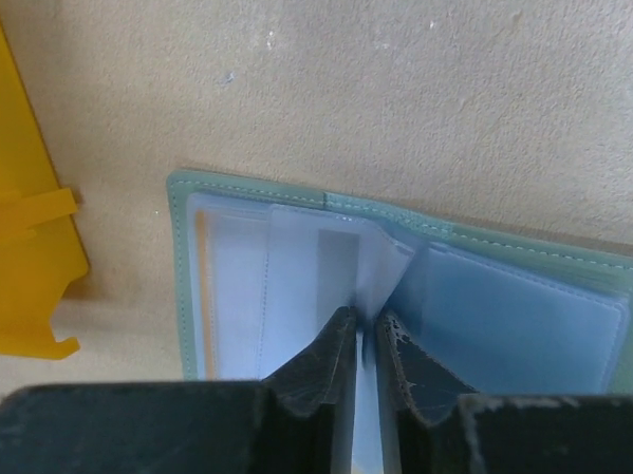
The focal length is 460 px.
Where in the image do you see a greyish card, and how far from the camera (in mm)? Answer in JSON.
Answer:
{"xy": [336, 271], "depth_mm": 153}

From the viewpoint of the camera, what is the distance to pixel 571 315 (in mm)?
123

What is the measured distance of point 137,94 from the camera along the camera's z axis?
0.552 ft

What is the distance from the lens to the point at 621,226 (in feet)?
0.37

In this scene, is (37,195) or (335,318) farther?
(37,195)

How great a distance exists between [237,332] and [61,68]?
11.7 cm

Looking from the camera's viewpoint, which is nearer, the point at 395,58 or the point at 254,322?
the point at 395,58

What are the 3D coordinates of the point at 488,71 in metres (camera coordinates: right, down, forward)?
(0.046, -0.044, 0.117)

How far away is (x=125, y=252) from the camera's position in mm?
197

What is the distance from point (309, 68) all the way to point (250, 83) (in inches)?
0.82

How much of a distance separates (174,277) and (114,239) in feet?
0.10

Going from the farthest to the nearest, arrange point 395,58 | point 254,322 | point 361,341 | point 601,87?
1. point 254,322
2. point 361,341
3. point 395,58
4. point 601,87

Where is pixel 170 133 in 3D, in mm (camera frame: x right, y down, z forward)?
(-50, -36, 168)

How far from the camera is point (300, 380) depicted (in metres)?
0.08

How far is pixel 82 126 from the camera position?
18.4 cm

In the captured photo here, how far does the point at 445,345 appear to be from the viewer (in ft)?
0.47

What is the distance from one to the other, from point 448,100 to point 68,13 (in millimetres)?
136

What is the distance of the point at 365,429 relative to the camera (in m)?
0.16
